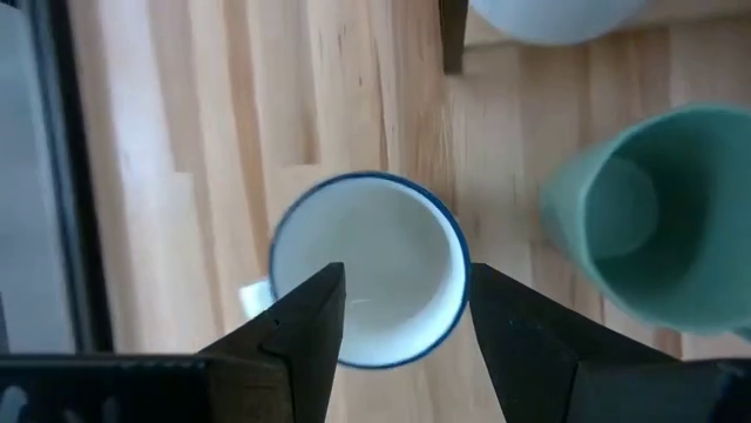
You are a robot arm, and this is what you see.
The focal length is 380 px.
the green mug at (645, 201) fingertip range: 7.7 inches
